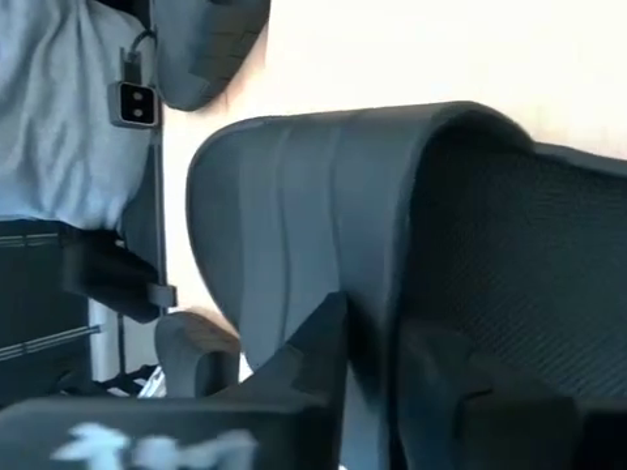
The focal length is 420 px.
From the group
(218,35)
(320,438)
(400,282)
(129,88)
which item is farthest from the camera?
(129,88)

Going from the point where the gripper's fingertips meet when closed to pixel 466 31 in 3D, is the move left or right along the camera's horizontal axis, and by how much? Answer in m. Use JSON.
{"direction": "right", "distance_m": 0.085}

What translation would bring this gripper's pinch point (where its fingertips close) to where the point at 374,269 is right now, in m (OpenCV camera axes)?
(0.000, -0.011, -0.017)

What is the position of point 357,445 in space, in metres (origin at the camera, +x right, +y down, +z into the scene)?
(0.010, 0.050, 0.100)

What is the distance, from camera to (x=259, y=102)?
0.37 metres

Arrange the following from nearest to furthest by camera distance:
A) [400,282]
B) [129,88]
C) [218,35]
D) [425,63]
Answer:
[400,282] < [425,63] < [218,35] < [129,88]

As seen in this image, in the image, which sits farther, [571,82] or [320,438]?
[571,82]

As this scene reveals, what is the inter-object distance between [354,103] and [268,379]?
0.937 feet

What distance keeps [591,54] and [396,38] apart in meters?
0.12

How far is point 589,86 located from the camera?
0.752 ft

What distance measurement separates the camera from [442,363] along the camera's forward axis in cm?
6.7

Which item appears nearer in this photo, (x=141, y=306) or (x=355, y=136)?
(x=355, y=136)

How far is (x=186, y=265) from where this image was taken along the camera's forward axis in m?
0.46

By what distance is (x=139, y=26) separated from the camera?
0.48m

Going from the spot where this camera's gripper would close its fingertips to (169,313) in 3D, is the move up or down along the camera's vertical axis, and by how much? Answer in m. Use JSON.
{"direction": "down", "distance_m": 0.069}

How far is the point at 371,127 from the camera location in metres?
0.10

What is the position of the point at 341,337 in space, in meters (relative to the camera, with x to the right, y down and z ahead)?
(0.005, 0.019, 0.077)

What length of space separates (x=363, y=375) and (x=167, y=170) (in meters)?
0.41

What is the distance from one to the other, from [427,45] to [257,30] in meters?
0.16

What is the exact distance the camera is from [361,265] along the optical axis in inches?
3.73

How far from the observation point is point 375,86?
1.008 ft

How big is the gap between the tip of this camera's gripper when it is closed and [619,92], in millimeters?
210

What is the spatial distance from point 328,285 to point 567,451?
7.2 cm

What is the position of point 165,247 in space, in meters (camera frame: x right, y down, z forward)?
(-0.167, 0.014, 0.480)

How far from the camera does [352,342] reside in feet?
0.33

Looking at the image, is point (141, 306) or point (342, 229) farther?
point (141, 306)

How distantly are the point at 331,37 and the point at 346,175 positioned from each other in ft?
0.87
